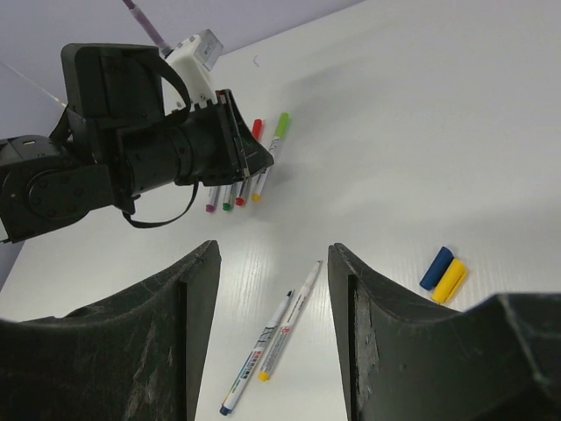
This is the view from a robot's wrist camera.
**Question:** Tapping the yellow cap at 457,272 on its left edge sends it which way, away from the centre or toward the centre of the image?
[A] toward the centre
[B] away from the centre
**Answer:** B

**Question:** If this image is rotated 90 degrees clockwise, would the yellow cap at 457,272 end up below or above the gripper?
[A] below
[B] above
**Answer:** A

